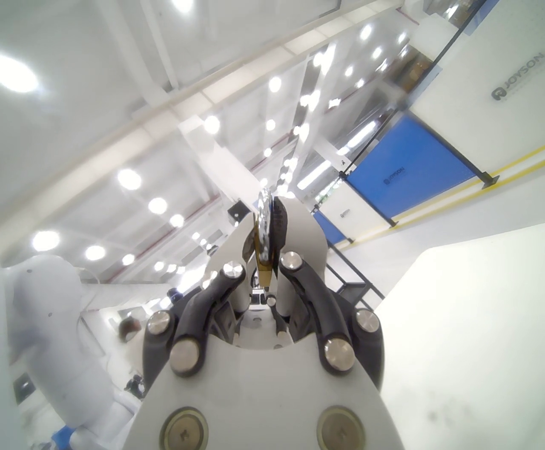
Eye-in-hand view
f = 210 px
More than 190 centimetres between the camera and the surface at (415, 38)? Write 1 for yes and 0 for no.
1

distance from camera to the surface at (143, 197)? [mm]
Estimated at 3772 millimetres.

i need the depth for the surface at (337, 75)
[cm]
It's 413.5 centimetres away.

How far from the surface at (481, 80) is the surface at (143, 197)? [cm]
The distance is about 469.6 centimetres.

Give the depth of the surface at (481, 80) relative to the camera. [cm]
It's 141.2 centimetres away.

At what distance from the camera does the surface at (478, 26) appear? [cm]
121.4 centimetres, roughly.

